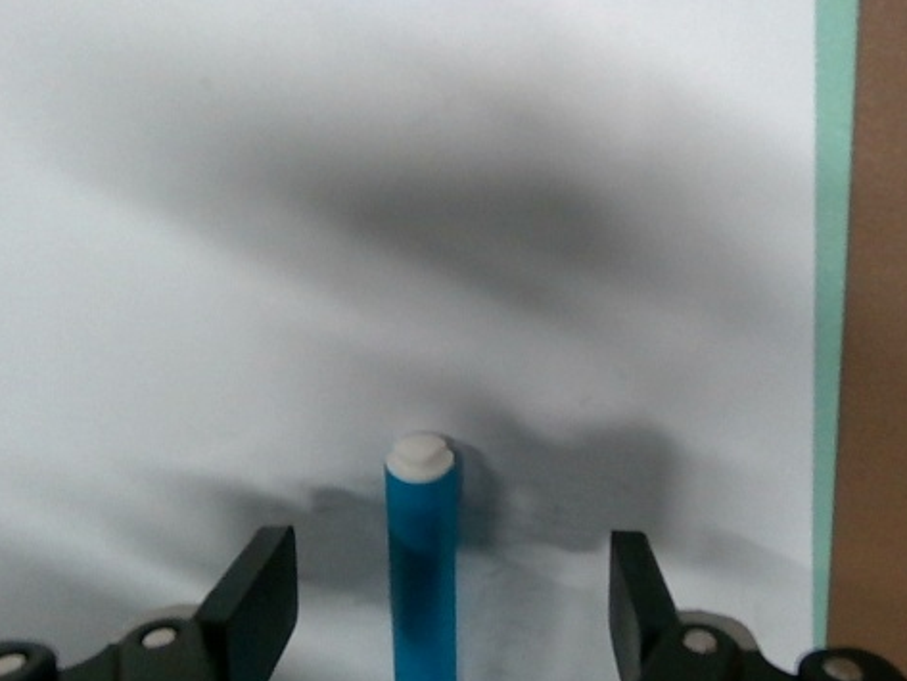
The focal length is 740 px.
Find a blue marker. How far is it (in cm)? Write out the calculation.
Location: (420, 599)
Edges: (390, 592), (455, 592)
Size in the image = 455 − 390 = 65 px
True size ≈ 1.5 cm
Depth = focal length × true size / size in the image = 740 × 1.5 / 65 = 17.1 cm
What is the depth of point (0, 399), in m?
0.173
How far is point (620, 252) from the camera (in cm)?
16.1
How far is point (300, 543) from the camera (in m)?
0.181
